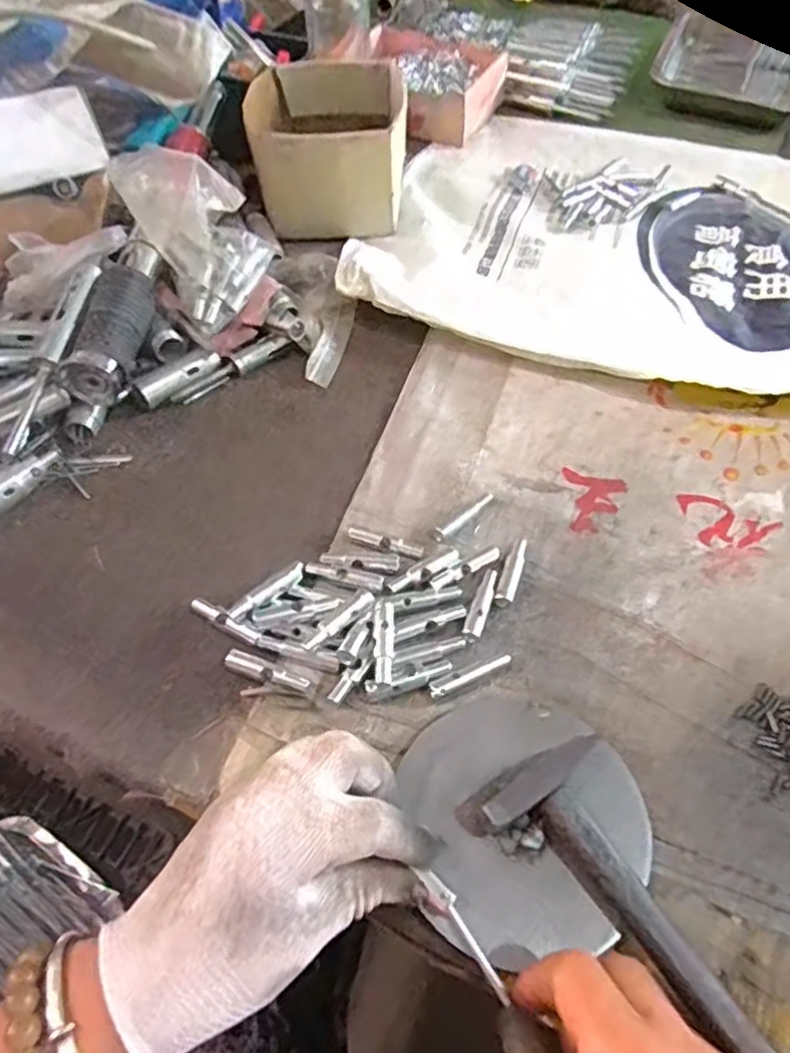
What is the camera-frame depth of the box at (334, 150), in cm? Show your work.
Edge pixels: (323, 60), (323, 241)
Actual span across the view: about 17.9 cm
Apparent span = 241 - 60 = 181 px
Focal length: about 660 px
Distance from the camera = focal length * actual span / apparent span = 660 * 17.9 / 181 = 65.3 cm
